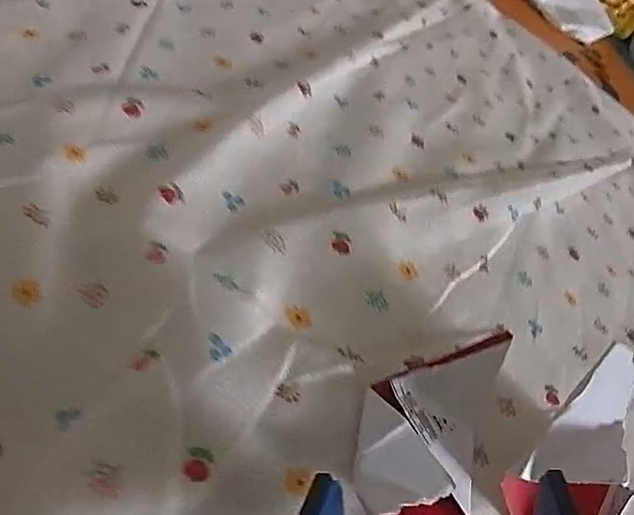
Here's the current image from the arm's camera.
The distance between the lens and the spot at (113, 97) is 7.3 inches.
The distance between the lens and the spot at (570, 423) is 5.6 inches.
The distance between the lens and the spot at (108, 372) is 5.0 inches.
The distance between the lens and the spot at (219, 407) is 5.2 inches.
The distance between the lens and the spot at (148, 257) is 5.9 inches.
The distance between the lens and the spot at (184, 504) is 4.6 inches.
